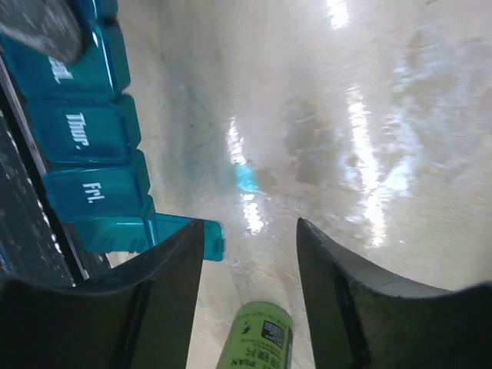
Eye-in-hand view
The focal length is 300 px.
Question: i wonder if the blue pill box at (75,132) is wider than 0.06 m
Return a boolean.
Answer: false

Question: what is distance of the blue pill box at (75,132) to the camera
Answer: approx. 0.128 m

